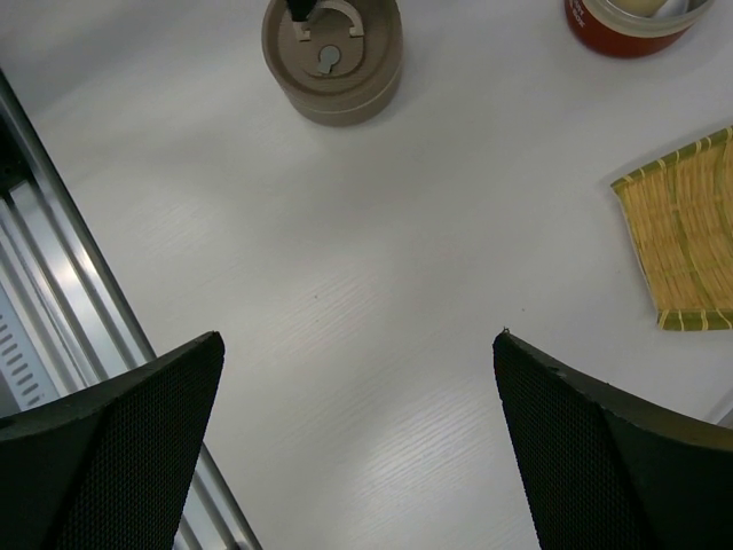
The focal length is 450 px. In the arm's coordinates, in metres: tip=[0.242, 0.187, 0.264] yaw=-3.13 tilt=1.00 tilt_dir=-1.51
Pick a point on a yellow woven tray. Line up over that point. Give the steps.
Yellow woven tray: pixel (678, 197)
Going straight down, the gripper lands at: (377, 336)
Offset right in the picture ≈ 0.250 m
Offset up in the picture ≈ 0.115 m
Picture right, in the arm's axes = (cos(yaw), sin(yaw)) = (cos(-3.13), sin(-3.13)) = (-1.000, -0.012)
Picture up, in the arm's axes = (-sin(yaw), cos(yaw)) = (0.012, -1.000)
Move = offset right · picture right + offset up · picture up = 0.250 · (-1.000, -0.012) + 0.115 · (0.012, -1.000) = (-0.249, -0.118) m
Goal = tip + move = (0.242, 0.187) + (-0.249, -0.118) = (-0.007, 0.069) m
Length of the move = √((-0.249)² + (-0.118)²) = 0.276 m
Lined up before the move (within 0.02 m)? 0.276 ≥ 0.02, so no
